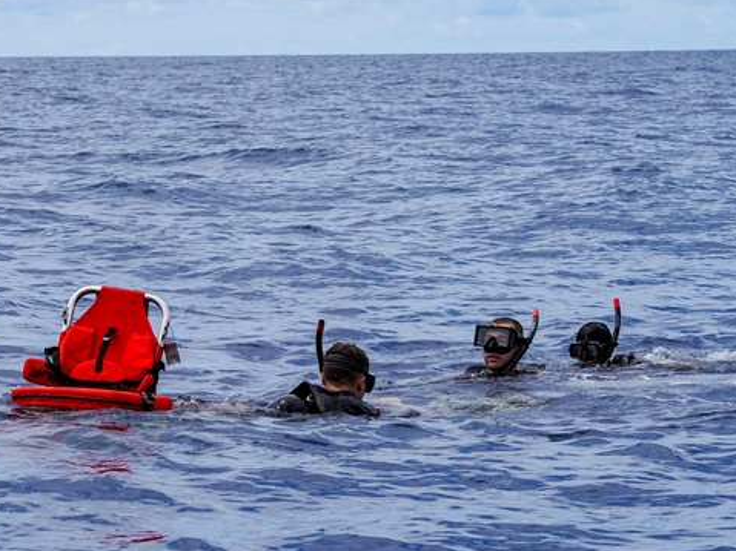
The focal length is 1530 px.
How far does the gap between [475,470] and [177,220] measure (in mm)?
17568

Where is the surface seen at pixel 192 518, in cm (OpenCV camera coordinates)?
(-107, 148, 927)

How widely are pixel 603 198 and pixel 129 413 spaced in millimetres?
19476

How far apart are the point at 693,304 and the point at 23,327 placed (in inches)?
320

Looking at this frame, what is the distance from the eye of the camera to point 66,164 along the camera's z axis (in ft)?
126

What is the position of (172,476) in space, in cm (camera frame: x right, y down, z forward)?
(-132, 136, 1030)

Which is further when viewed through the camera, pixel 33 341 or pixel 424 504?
pixel 33 341

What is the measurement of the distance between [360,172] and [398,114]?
82.3 feet

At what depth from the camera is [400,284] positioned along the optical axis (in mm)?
20682

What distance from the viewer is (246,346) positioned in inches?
645

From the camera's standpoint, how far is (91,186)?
33.0 metres

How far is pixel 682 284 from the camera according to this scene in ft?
67.7

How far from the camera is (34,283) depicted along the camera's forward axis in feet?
66.7

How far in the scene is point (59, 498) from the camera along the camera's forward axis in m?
9.62

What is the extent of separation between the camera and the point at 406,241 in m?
24.9

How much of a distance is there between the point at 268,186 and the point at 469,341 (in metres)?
17.6

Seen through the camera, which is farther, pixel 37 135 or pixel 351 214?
pixel 37 135

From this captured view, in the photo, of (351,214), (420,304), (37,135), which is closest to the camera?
(420,304)

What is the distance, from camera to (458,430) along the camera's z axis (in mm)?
12063

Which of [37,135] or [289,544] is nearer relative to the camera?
[289,544]

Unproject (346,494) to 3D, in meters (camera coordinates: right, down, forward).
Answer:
(-0.14, 1.44, 9.97)

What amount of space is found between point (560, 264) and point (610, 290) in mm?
2272

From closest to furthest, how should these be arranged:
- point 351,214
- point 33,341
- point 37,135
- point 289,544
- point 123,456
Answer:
point 289,544 < point 123,456 < point 33,341 < point 351,214 < point 37,135
